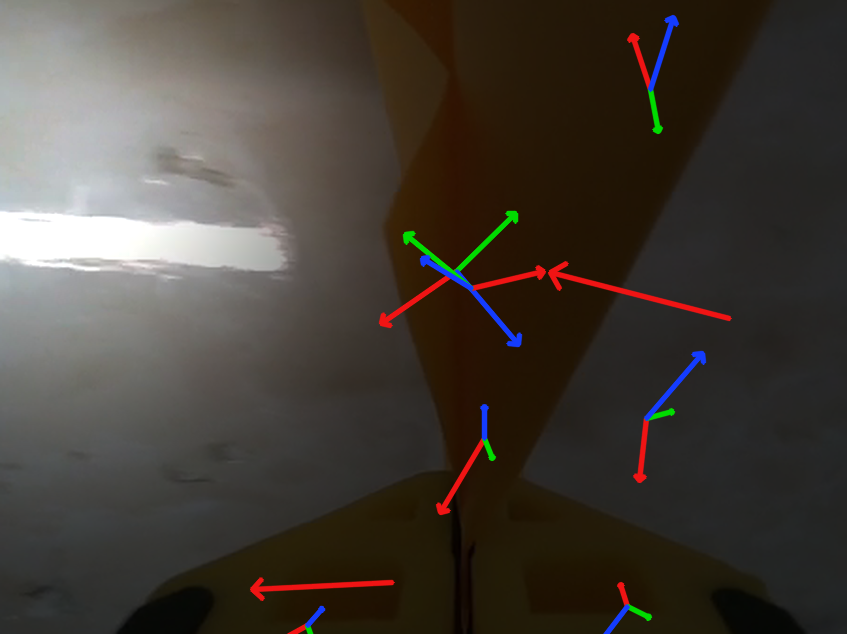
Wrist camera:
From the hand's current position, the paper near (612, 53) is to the right.
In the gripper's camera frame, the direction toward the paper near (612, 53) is up.
